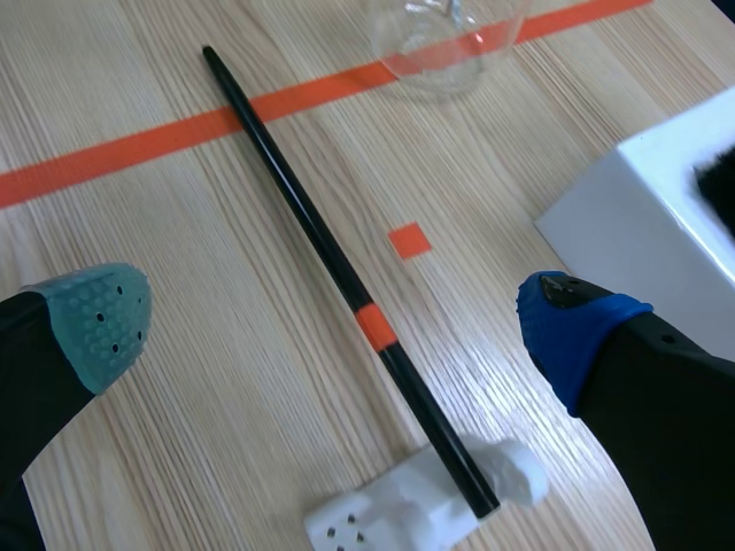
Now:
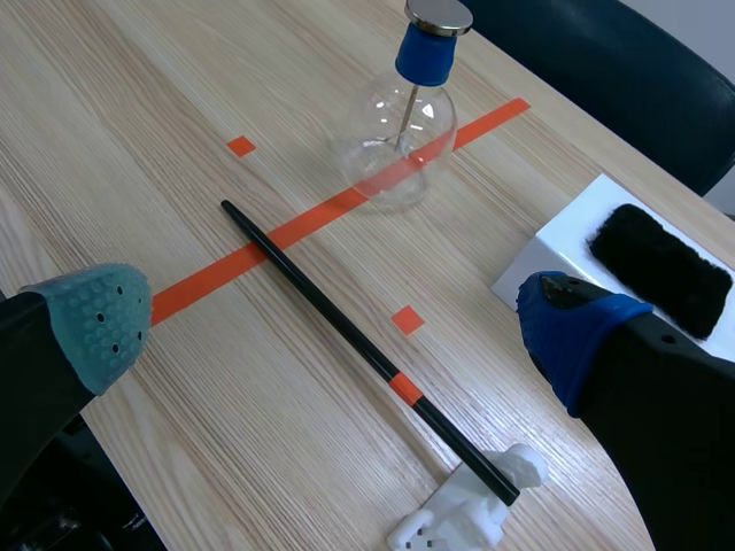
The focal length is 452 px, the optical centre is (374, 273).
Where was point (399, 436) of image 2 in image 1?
[358, 388]
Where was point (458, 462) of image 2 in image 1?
[427, 441]
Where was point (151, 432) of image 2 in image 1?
hidden
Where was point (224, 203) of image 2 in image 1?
[206, 50]
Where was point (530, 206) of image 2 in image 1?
[617, 127]
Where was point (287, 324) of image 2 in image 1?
[248, 214]
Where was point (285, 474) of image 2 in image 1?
[193, 403]
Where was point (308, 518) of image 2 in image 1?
[209, 465]
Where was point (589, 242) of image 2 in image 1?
[699, 173]
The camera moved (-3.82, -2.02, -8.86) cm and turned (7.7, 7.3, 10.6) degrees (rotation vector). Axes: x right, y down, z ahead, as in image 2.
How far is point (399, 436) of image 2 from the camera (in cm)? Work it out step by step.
Match in image 1: (358, 388)
Lens distortion: small
Corrected for the turn = (358, 388) rotated by (-7.7, -7.3, -10.6) degrees = (327, 463)
Shift in x = 327 - 399 = -72 px
Pixels from centre = 327 - 374 = -47 px
Depth = (focal length * move right - pixels from centre * move ahead) / shift = (452 * (-3.82) - (-47) * (-8.86)) / (-72) = (-1726.64 - 416.42) / (-72) = -2143.06 / (-72) = 29.8 cm
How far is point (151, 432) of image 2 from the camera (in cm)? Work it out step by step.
Match in image 1: hidden, so can't triangulate
Depth by eye ≈ 26.7 cm
